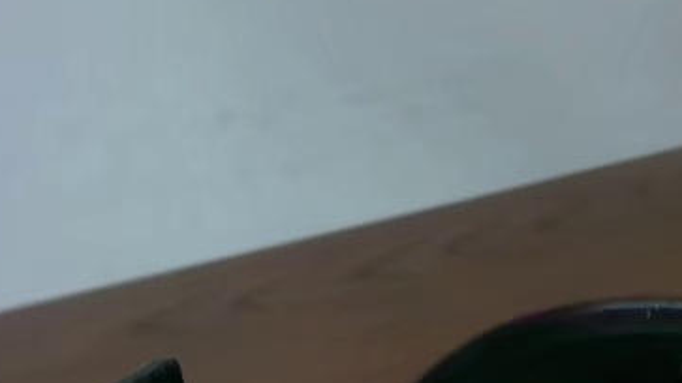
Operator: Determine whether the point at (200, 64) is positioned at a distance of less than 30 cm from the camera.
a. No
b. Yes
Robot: a.
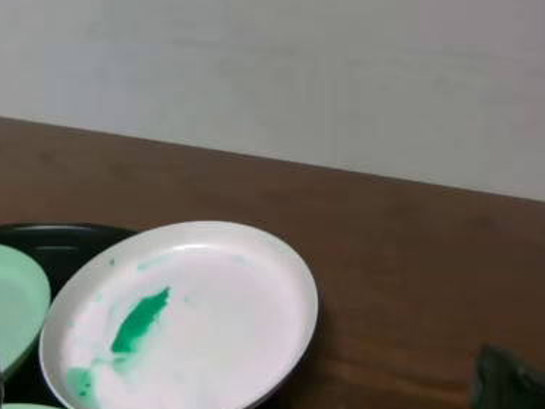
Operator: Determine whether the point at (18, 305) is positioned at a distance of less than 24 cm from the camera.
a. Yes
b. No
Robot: b.
